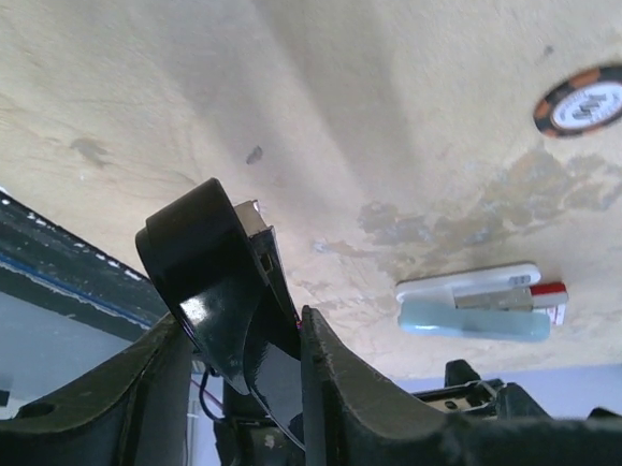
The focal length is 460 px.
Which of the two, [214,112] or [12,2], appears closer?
[12,2]

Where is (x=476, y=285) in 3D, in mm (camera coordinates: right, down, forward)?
(123, 39, 359)

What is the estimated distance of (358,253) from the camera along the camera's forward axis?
1.083 feet

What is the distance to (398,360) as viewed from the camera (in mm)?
646

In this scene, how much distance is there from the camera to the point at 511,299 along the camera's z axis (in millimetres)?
370

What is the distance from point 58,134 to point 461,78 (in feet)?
0.571

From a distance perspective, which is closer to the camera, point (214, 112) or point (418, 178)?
point (214, 112)

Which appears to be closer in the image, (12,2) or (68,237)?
(12,2)

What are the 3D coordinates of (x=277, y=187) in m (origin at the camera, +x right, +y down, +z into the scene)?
(-0.019, -0.024, 0.248)

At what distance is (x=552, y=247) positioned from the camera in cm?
33.4

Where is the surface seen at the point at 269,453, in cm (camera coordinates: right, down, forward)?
(-4.8, 25.1, 51.8)

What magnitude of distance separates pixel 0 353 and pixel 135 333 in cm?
20.5

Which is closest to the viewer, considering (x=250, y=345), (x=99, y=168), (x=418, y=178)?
(x=250, y=345)

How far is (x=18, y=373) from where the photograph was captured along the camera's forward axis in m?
0.619

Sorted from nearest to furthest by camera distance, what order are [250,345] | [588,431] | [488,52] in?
[588,431] → [250,345] → [488,52]

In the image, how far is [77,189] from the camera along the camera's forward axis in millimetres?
239

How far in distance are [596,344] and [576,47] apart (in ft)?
1.740

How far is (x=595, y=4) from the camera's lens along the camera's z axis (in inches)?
6.32

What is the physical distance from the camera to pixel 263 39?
163 mm

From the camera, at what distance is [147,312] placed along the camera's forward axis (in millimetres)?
418

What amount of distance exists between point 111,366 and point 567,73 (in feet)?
0.628

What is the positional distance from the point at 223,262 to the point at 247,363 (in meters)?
0.031

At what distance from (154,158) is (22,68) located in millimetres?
68
